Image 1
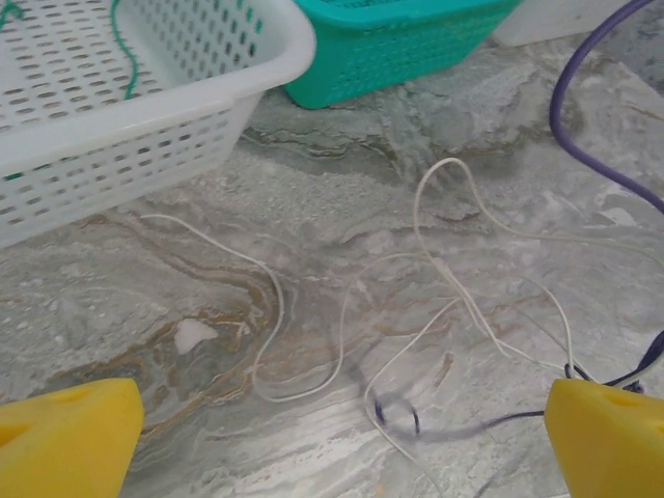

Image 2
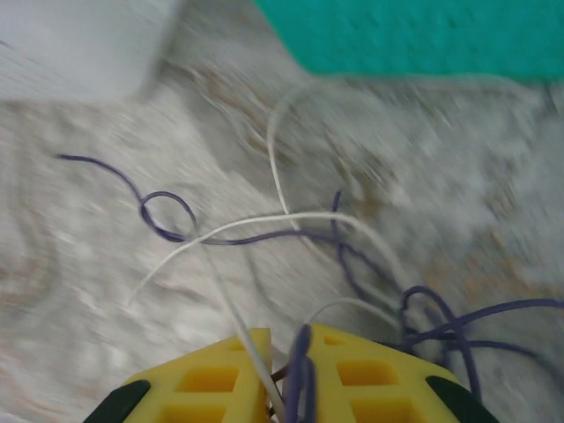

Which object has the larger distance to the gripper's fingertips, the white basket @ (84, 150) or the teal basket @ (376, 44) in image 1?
The teal basket.
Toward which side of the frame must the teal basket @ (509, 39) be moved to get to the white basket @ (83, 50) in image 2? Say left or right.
Left.
